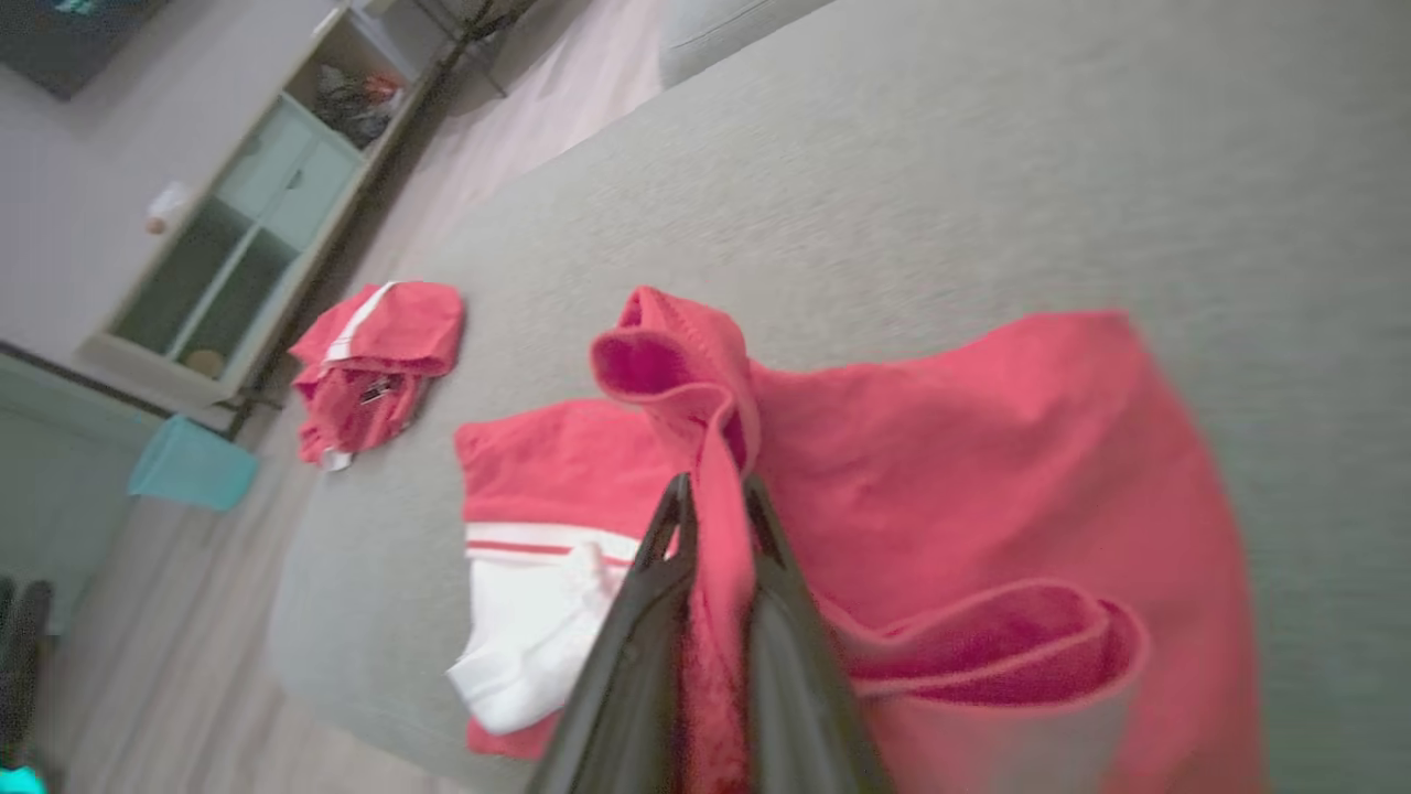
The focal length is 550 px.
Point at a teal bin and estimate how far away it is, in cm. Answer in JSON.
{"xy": [193, 470], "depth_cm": 153.1}
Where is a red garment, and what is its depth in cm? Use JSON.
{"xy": [987, 472], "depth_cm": 13.9}
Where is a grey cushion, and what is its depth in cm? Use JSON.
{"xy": [957, 163], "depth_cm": 21.5}
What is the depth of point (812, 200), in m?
0.251
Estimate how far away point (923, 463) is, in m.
0.143
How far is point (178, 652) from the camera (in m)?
1.452
